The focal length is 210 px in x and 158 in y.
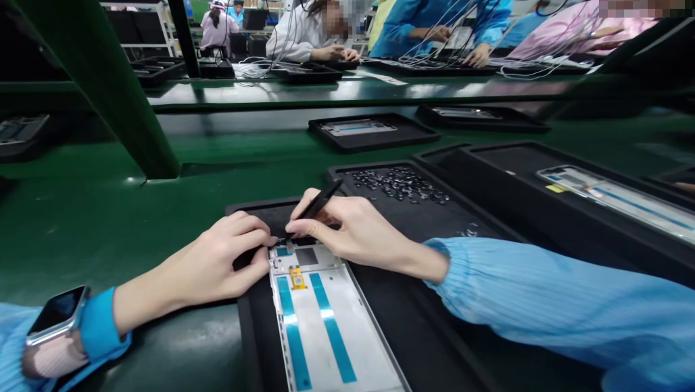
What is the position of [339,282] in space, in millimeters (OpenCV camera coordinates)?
(-9, 103, 217)

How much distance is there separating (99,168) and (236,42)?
315.1 cm

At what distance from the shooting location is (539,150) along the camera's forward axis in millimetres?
451

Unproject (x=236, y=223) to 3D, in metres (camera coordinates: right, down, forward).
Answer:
(-0.098, 0.036, 0.179)

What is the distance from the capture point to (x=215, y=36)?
6.764 feet

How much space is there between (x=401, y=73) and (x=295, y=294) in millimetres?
1321

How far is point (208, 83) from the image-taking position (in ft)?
1.95

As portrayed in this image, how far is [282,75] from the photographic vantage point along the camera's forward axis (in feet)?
2.30

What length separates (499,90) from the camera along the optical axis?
141.9 cm

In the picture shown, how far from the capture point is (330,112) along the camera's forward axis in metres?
1.22

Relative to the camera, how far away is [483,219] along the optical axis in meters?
0.35

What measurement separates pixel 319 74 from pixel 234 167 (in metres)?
0.71

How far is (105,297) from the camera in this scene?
11.9 centimetres

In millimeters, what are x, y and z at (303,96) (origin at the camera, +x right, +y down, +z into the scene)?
(-216, -711, 1083)

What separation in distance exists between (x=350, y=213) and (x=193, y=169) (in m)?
0.26

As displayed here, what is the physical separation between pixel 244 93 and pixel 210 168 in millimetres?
611

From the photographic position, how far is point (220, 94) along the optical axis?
0.66 metres
